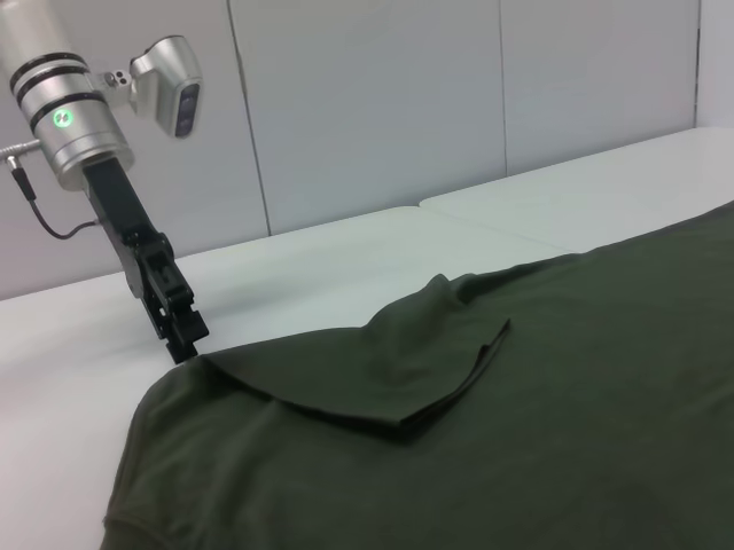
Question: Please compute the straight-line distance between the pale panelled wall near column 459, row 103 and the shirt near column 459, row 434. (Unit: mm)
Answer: Straight line: 700 millimetres.

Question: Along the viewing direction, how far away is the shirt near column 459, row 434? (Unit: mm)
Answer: Estimated at 415 millimetres.

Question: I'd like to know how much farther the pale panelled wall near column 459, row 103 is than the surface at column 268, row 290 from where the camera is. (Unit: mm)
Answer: Around 296 millimetres deeper.

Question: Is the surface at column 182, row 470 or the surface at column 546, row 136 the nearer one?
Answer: The surface at column 182, row 470, it seems.

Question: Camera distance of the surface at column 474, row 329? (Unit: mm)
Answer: The camera is 546 millimetres from the surface at column 474, row 329.

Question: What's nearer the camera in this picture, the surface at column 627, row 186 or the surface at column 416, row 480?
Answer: It's the surface at column 416, row 480.

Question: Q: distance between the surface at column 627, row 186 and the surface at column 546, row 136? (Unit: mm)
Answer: approx 213 millimetres

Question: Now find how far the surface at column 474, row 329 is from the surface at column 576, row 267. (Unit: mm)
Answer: 170 millimetres

